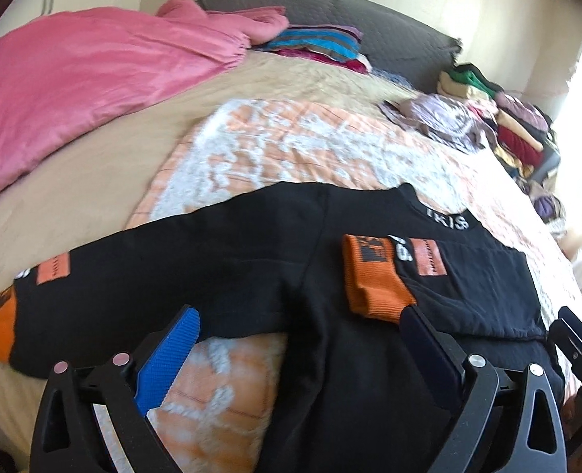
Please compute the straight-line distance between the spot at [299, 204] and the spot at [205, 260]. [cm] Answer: approx. 10.6cm
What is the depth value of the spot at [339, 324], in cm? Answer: approx. 17.0cm
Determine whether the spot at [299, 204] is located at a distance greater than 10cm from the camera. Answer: yes
